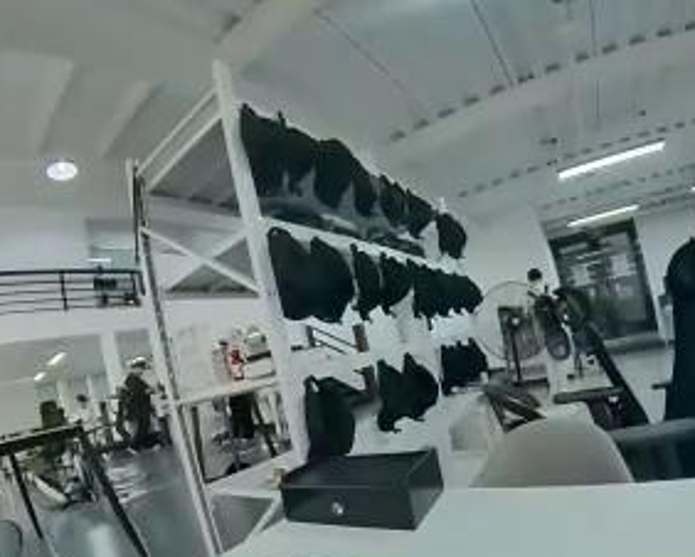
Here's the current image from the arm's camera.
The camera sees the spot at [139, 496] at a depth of 226cm.
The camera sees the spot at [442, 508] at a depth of 47cm.
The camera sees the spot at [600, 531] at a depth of 31cm.
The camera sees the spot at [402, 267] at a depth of 154cm.
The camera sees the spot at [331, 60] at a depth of 238cm.
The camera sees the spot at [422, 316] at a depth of 173cm.
